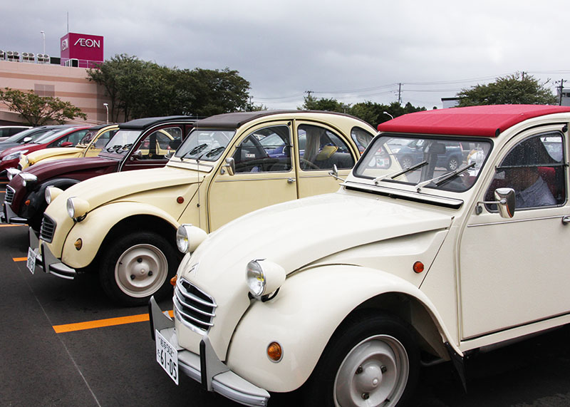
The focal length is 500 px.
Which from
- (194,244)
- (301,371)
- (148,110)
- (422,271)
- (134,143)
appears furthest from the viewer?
(148,110)

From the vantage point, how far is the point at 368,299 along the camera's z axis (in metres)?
2.85

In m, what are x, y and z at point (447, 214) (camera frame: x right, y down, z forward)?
(1.04, 0.07, 3.23)

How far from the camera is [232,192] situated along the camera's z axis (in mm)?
5680

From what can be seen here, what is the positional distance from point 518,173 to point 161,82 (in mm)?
53119

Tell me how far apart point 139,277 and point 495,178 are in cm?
355

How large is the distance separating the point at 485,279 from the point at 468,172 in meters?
0.71

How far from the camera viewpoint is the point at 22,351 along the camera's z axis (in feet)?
13.5

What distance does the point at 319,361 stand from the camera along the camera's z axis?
262 cm

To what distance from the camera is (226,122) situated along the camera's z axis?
593 cm

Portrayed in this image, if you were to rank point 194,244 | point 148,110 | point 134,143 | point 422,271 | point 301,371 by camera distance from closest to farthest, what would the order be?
point 301,371, point 422,271, point 194,244, point 134,143, point 148,110

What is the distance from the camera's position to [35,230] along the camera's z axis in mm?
6895

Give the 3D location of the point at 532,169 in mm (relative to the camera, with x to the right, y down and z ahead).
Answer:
(1727, -239, 3516)

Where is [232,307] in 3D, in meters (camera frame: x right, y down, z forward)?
(-0.29, 0.58, 2.80)

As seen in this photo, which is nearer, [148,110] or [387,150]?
[387,150]

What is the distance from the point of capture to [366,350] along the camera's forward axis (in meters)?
2.78

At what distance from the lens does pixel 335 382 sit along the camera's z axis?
2.70 metres

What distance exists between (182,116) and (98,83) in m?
55.7

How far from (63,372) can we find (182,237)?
4.44 ft

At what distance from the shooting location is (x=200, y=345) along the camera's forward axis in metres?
2.69

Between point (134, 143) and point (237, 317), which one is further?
point (134, 143)

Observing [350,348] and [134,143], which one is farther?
[134,143]

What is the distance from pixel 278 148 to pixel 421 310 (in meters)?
3.32
